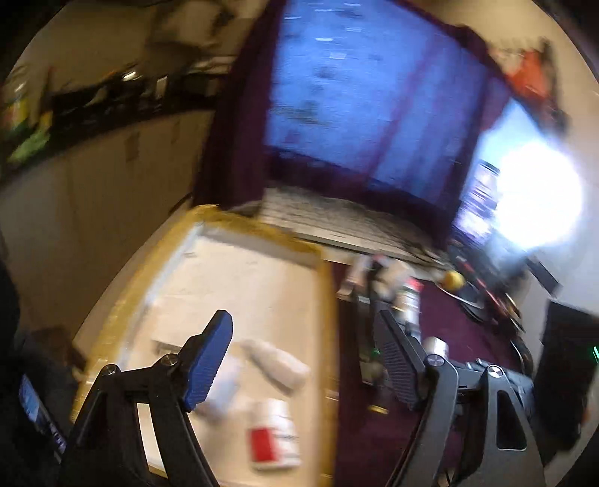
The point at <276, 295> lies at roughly 27.0 cm from the camera.
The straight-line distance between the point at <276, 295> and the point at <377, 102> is 34.7 cm.
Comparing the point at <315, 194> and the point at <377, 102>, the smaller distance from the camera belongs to the point at <377, 102>.
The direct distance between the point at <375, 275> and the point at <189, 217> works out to 27.1 cm.
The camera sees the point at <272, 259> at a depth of 31.3 cm.
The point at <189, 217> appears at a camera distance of 26.9 cm.
